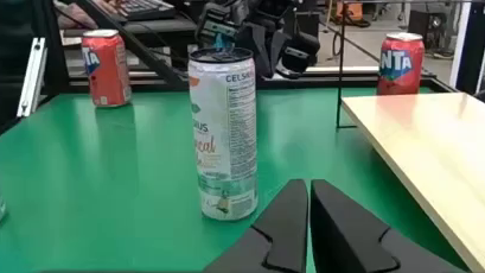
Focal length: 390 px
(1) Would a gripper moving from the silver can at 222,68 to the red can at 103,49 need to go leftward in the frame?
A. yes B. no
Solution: A. yes
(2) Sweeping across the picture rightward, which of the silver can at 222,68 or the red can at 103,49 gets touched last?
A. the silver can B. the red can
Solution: A. the silver can
